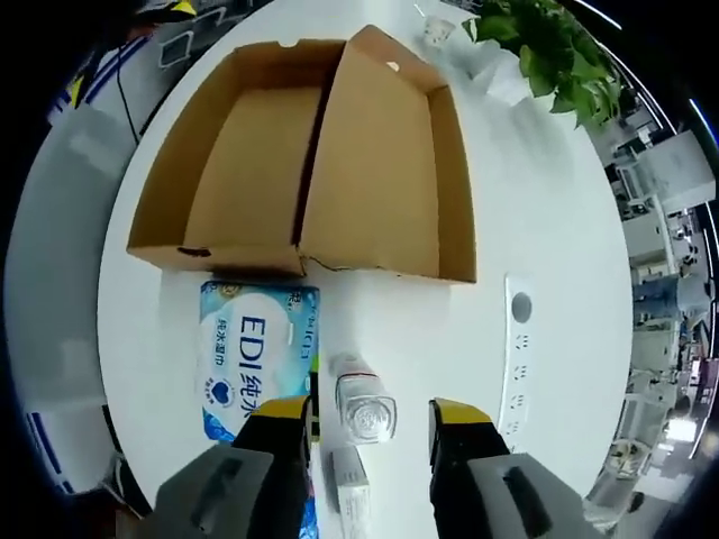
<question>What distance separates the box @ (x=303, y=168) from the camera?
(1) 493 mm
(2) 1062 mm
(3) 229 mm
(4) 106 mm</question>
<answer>3</answer>
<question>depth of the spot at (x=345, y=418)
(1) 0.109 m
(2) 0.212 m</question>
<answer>1</answer>
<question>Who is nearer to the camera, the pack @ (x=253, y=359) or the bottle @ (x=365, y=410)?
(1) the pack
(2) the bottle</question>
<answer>2</answer>
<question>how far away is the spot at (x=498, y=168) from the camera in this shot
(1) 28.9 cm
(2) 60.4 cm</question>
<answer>1</answer>
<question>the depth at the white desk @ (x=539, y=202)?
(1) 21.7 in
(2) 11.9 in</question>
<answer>2</answer>
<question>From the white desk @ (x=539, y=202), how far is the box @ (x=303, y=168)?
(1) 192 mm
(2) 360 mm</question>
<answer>2</answer>
